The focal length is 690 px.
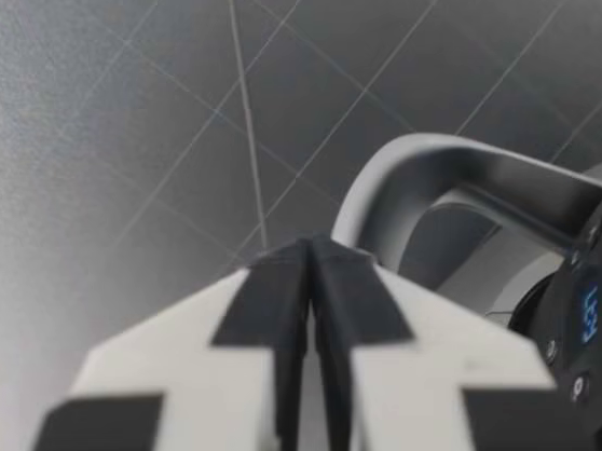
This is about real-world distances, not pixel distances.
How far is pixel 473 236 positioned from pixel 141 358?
1.001ft

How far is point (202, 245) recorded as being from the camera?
0.333 m

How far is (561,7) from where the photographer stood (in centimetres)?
31.5

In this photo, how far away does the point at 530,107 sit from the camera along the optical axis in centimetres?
32.8

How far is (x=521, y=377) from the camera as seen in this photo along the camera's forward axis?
0.063 metres

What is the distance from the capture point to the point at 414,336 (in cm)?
7.2

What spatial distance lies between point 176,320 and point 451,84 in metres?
0.269

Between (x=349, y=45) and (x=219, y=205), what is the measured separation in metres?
0.095

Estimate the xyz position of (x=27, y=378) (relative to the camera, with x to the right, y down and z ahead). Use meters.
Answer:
(-0.137, 0.077, 0.349)

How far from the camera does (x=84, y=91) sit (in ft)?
1.009

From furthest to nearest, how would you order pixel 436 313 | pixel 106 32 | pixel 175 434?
pixel 106 32
pixel 436 313
pixel 175 434

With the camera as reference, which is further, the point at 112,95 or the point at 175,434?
the point at 112,95

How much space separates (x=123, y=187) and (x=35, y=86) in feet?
0.190

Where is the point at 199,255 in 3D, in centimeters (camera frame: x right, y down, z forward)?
(-4.9, 1.4, 33.5)

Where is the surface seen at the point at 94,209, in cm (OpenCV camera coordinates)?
(-9.7, -0.7, 32.5)

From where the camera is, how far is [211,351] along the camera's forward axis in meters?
0.069

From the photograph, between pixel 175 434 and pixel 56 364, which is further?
pixel 56 364

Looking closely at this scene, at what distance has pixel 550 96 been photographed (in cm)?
32.7

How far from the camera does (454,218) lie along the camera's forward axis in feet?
1.154

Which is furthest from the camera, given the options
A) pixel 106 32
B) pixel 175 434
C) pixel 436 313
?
pixel 106 32

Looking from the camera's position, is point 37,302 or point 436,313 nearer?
point 436,313

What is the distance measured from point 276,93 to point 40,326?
0.162 meters
